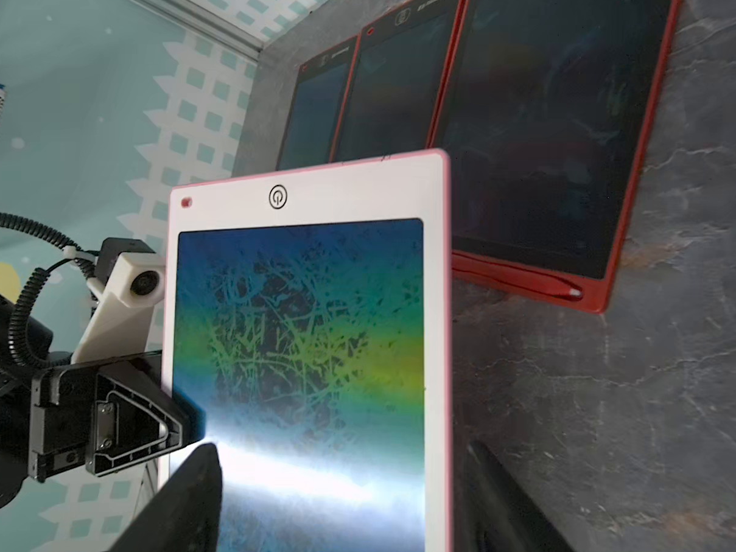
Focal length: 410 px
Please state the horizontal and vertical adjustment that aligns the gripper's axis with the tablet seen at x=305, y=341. Shift 2.1 cm left and 4.8 cm down.
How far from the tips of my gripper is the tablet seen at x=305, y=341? 11.7 cm in a straight line.
